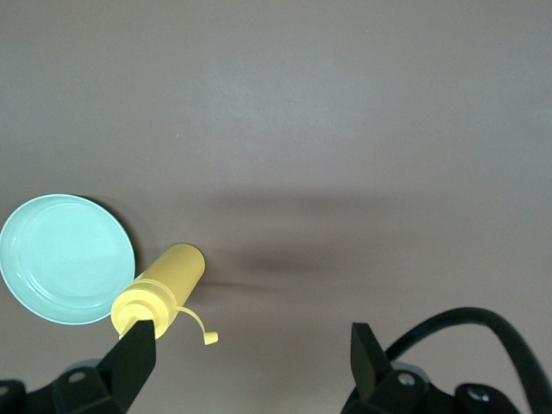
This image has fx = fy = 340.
### fingertips to the yellow bottle under 0.29 m?
Yes

